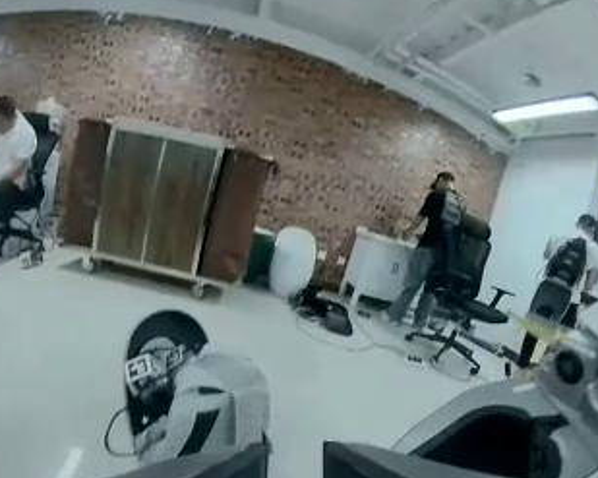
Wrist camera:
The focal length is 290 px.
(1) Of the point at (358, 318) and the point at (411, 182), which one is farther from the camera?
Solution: The point at (411, 182).
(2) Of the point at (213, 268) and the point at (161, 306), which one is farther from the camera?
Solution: The point at (213, 268).
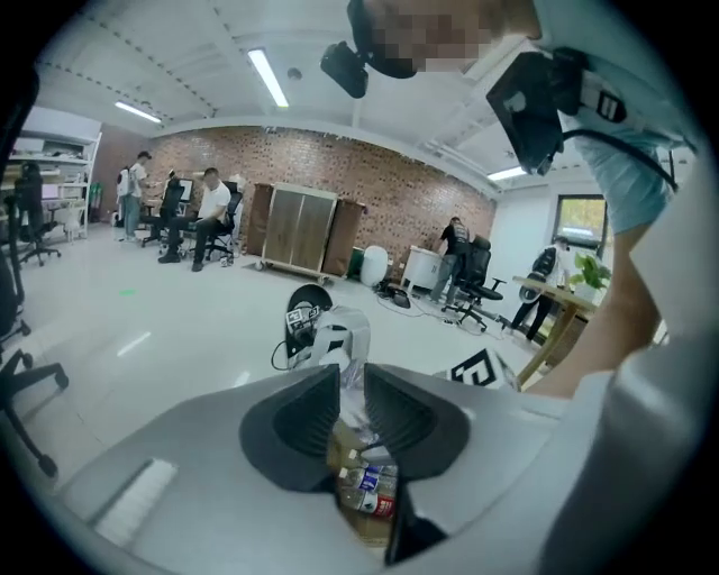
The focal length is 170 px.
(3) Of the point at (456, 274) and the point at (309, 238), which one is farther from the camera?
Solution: The point at (456, 274).
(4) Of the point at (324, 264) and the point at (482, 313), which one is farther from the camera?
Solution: The point at (482, 313).
